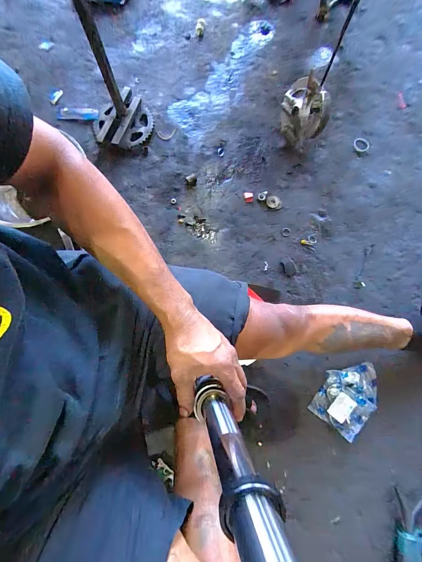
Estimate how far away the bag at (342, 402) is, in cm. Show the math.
Endpoints: (371, 363), (328, 425)
Actual span ≈ 17.8 cm
Apparent span = √((371 − 328)² + (425 − 363)²) = 75 px
Focal length ≈ 270 px
Distance from the camera = focal length × actual span / apparent span = 270 × 17.8 / 75 = 64.1 cm
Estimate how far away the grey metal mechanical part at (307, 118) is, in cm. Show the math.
Endpoints: (302, 77), (302, 152)
Actual span ≈ 20.3 cm
Apparent span = 152 − 77 = 75 px
Distance from the camera = focal length × actual span / apparent span = 270 × 20.3 / 75 = 73.1 cm
